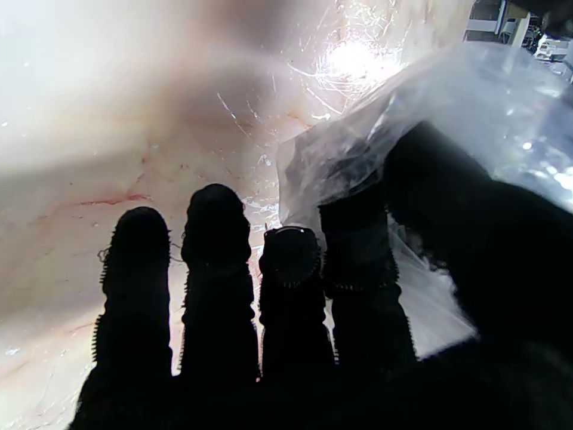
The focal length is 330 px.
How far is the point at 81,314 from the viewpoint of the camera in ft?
0.548

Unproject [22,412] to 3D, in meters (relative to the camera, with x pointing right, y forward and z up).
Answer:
(-0.132, 0.156, -0.099)

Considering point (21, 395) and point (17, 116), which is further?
point (21, 395)

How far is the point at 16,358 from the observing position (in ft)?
0.475

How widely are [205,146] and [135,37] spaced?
7.3 cm

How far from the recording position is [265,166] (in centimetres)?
26.9

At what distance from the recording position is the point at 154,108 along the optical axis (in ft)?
0.531

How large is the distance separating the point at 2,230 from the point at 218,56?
0.448 ft

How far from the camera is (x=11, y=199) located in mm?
122

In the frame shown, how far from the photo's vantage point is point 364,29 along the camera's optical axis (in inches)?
13.03

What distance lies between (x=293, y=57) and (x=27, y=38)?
0.177 m

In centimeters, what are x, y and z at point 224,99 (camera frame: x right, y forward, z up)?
(-3.9, 20.1, 7.2)

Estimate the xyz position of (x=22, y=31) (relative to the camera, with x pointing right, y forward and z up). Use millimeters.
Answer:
(-91, 106, 63)

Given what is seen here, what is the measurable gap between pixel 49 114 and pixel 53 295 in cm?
8.4

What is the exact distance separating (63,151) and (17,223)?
0.112 ft

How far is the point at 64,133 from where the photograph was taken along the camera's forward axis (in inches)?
5.10

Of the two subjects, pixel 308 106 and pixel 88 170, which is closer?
pixel 88 170

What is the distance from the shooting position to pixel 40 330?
150mm

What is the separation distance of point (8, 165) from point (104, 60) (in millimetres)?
57

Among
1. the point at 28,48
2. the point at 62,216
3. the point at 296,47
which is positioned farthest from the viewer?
the point at 296,47

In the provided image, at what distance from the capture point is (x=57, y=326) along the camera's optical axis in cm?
15.7

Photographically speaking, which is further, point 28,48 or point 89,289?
point 89,289

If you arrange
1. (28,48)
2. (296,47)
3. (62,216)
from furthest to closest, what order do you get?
(296,47) → (62,216) → (28,48)
